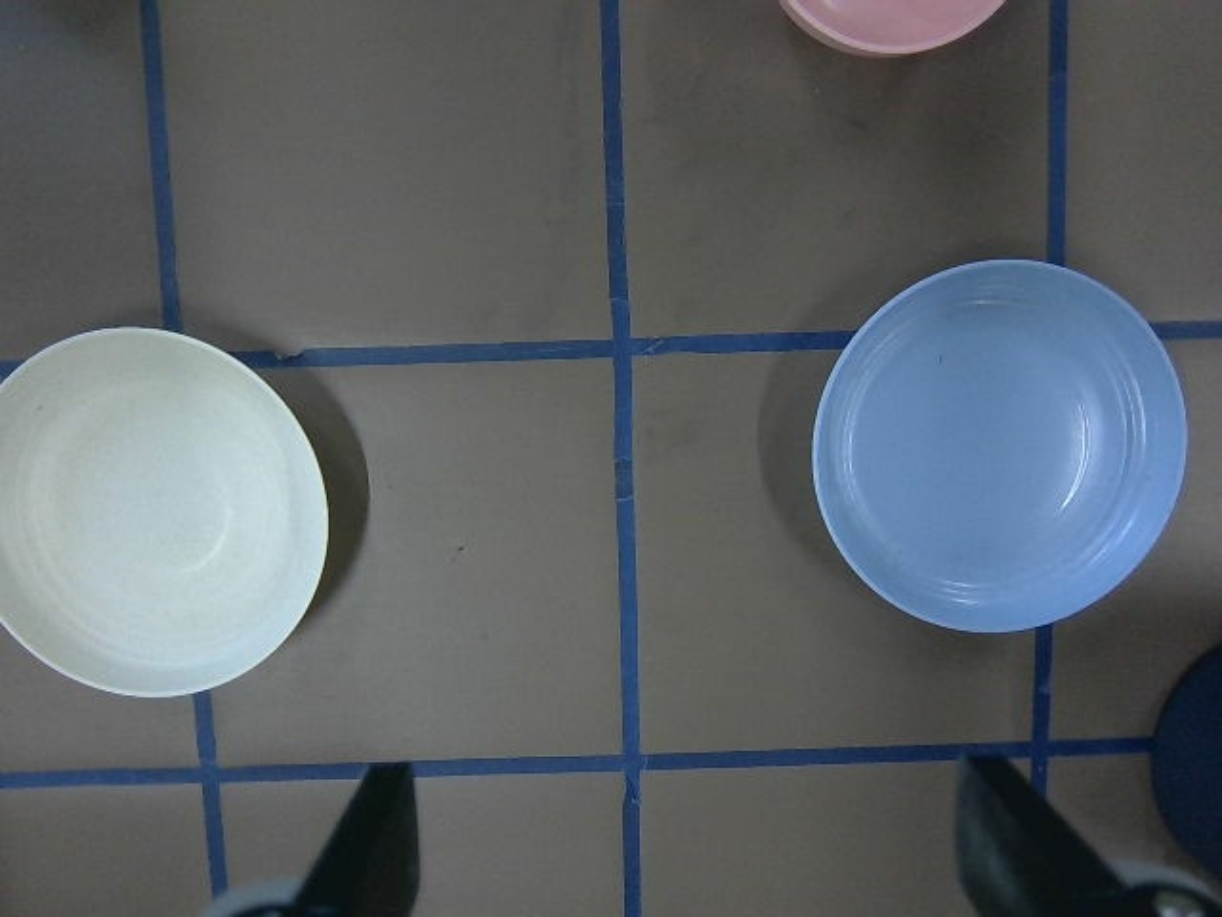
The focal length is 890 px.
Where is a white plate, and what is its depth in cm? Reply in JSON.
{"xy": [155, 509], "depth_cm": 49.7}
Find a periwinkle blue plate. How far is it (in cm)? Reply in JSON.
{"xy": [997, 446], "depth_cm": 49.4}
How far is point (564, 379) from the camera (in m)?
0.494
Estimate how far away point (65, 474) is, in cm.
49.4
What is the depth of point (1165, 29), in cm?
47.3
